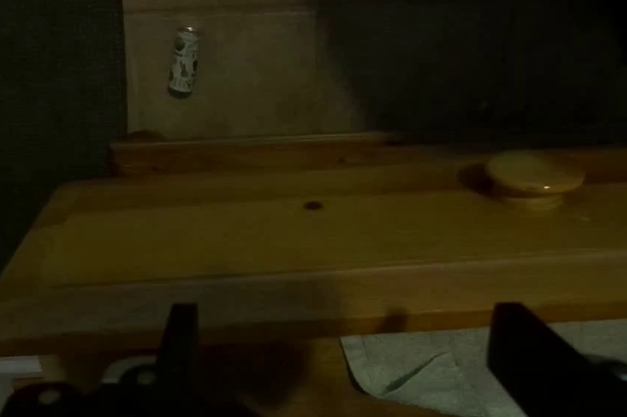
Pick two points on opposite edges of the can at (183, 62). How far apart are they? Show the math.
Physical span ~ 11.4 cm
Edges: (179, 98), (189, 26)
Span in pixels = sqrt((189 - 179)**2 + (98 - 26)**2) = 73 px
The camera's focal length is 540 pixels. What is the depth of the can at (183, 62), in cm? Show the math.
Depth = focal length * physical span / span in pixels = 540 * 11.4 / 73 = 84.3 cm
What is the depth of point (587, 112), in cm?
92.7
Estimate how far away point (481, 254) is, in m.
0.247
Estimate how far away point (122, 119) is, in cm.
93.1
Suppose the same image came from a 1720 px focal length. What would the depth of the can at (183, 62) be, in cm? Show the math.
Depth = focal length * physical span / span in pixels = 1720 * 11.4 / 73 = 268.6 cm
